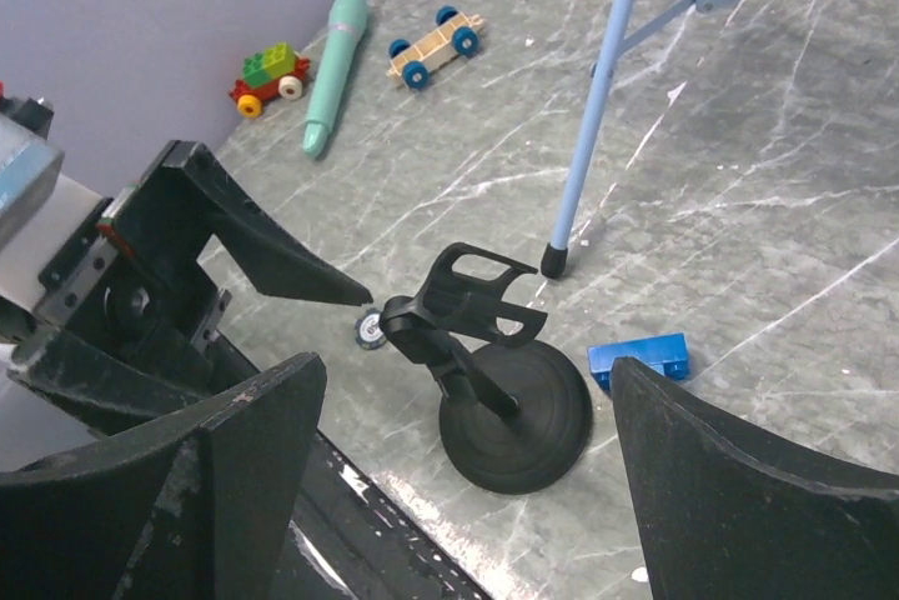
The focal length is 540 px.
What is the depth gap between the gripper fingertips and the blue block at (659,350), along the approach direction only?
12.1 centimeters
The blue block at (659,350), left or right of the fingertips, and how much?
right: 12.0 centimeters
